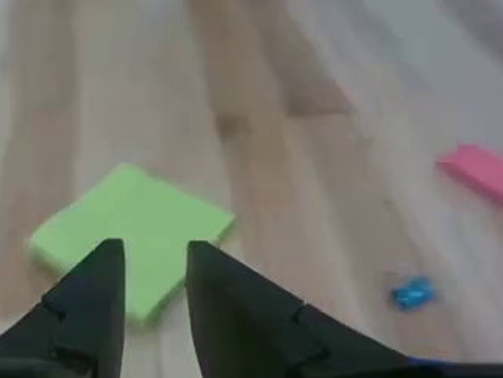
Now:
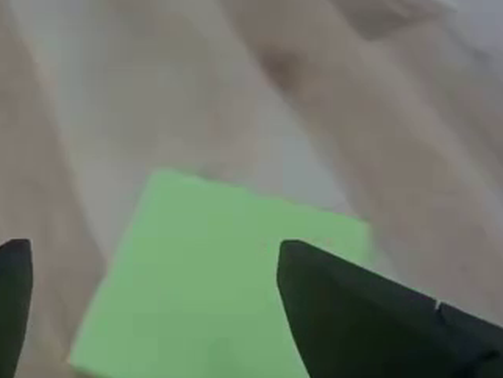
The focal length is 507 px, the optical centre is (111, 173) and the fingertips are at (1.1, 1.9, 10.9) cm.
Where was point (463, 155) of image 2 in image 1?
[319, 193]
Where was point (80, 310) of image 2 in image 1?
[47, 216]
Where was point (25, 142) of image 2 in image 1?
[56, 137]
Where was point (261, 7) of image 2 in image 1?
[232, 87]
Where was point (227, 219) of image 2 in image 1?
[150, 195]
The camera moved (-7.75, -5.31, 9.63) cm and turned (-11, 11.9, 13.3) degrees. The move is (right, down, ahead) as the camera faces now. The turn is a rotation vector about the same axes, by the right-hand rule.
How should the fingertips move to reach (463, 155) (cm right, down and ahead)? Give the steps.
In image 1: (319, 193)
Lens distortion: small
Without the rotation = (319, 193) rotated by (11, -11.9, -13.3) degrees = (195, 62)
Disparity in x = 195 − 463 = -268 px
Pixels from centre = 195 − 111 = 84 px
Depth = (focal length × move right − pixels from centre × move ahead) / disparity = (507 × (-7.75) − 84 × 9.63) / (-268) = (-3929.25 − 808.92) / (-268) = -4738.17 / (-268) = 17.7 cm
Right of the camera = (x − centre x) × depth / focal length = (463 − 111) × 17.7 / 507 = 12.3 cm
Down from the camera = (y − centre y) × depth / focal length = (155 − 173) × 17.7 / 507 = -0.6 cm
Offset = (right, down, depth) − fingertips = (12.3, -0.6, 17.7) − (1.1, 1.9, 10.9) = (11.2, -2.5, 6.8) cm
Is that point where the fingertips would close? no
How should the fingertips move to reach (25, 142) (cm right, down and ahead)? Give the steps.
In image 1: (56, 137)
Lens distortion: small
Without the rotation = (56, 137) rotated by (11, -11.9, -13.3) degrees = (-77, 61)
Disparity in x = -77 − 25 = -102 px
Pixels from centre = -77 − 111 = -188 px
Depth = (focal length × move right − pixels from centre × move ahead) / disparity = (507 × (-7.75) − (-188) × 9.63) / (-102) = (-3929.25 − (-1810.44)) / (-102) = -2118.81 / (-102) = 20.8 cm
Right of the camera = (x − centre x) × depth / focal length = (25 − 111) × 20.8 / 507 = -3.5 cm
Down from the camera = (y − centre y) × depth / focal length = (142 − 173) × 20.8 / 507 = -1.3 cm
Offset = (right, down, depth) − fingertips = (-3.5, -1.3, 20.8) − (1.1, 1.9, 10.9) = (-4.6, -3.2, 9.9) cm
Is that point where the fingertips would close? no
